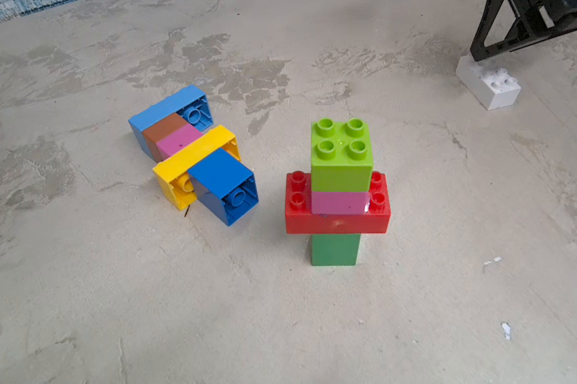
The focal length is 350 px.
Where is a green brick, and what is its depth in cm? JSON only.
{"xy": [335, 250], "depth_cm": 23.7}
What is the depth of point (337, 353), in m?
0.217
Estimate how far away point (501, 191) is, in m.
0.297
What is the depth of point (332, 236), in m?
0.226
